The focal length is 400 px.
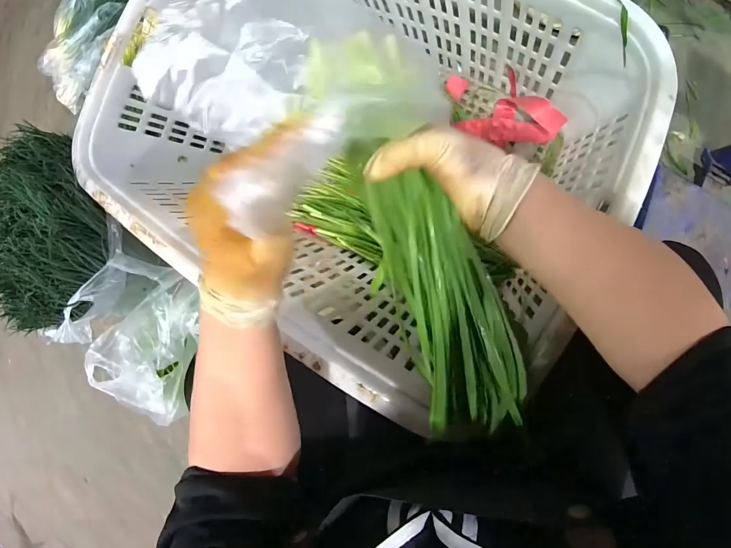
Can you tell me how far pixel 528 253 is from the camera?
0.878 ft

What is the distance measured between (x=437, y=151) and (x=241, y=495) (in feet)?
0.951

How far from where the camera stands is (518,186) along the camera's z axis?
0.256m

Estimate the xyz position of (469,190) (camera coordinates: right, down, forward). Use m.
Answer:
(0.072, -0.055, 0.263)

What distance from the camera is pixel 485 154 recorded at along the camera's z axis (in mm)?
260

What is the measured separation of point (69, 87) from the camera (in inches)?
32.60

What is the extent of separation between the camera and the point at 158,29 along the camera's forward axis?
24.0 cm

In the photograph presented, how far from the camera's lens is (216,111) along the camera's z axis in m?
0.274

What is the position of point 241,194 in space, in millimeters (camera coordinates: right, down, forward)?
(-58, -37, 179)

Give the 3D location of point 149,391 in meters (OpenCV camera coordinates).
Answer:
(-0.415, 0.241, 0.684)

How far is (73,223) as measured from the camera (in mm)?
464

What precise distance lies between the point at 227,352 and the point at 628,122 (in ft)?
1.405

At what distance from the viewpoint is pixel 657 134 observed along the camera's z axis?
0.276m

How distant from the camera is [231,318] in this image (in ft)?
0.844

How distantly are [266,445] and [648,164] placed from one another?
400 mm
